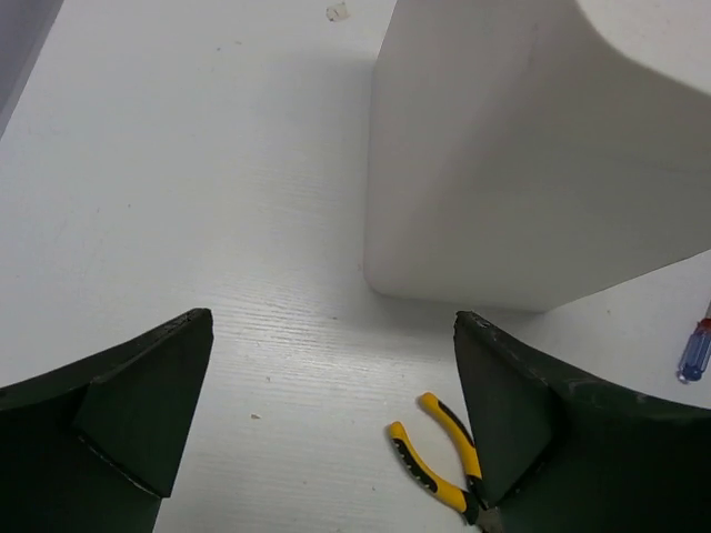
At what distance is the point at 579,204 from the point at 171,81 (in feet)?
1.249

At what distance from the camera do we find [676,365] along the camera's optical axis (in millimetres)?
427

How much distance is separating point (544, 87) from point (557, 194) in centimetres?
6.8

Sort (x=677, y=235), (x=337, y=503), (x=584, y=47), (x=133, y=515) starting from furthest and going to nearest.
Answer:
(x=337, y=503) → (x=677, y=235) → (x=584, y=47) → (x=133, y=515)

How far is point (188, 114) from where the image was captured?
1.351ft

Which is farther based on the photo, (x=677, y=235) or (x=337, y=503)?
(x=337, y=503)

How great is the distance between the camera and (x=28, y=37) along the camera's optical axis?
407mm

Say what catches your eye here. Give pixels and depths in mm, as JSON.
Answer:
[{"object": "table", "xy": [334, 423], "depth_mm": 346}]

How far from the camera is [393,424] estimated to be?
1.129 feet

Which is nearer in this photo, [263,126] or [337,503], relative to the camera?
[337,503]

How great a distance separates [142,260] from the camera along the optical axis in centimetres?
35.8

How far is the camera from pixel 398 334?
1.249 ft

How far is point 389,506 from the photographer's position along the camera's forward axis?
334 mm

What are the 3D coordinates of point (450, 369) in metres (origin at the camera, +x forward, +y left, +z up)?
(0.380, -0.090, -0.086)

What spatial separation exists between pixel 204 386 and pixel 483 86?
0.281 metres

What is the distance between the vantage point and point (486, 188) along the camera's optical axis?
23.1 cm

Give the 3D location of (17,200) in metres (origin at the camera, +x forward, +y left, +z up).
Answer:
(0.355, 0.272, 0.058)

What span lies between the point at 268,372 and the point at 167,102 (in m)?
0.272
